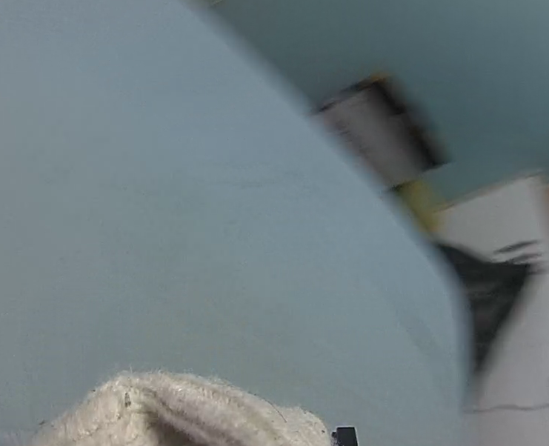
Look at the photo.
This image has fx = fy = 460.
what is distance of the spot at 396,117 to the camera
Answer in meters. 1.521
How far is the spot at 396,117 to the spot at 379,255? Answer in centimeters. 97.1
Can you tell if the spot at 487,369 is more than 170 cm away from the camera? No
